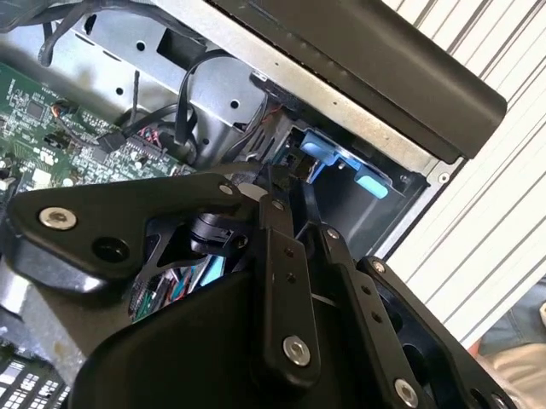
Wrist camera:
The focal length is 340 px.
(1) Could you check which is nearer to the camera, pixel <109, 175> or pixel <246, 303>?
Solution: Pixel <246, 303>.
(2) Check if pixel <528, 229> is closer to camera than pixel <467, 106>.
Solution: No.
(3) Tell me how far into the scene pixel <192, 227> sits, measured from the camera.
Solution: 10.2 centimeters.
(4) How far away from the viewer does pixel <197, 102> sit?
Solution: 20.3 centimeters.
(5) Camera-to-pixel <246, 52> range?
Solution: 13.0 centimeters.
(6) how far is it pixel <192, 227> to pixel <467, 106>
Solution: 12.3 centimeters.
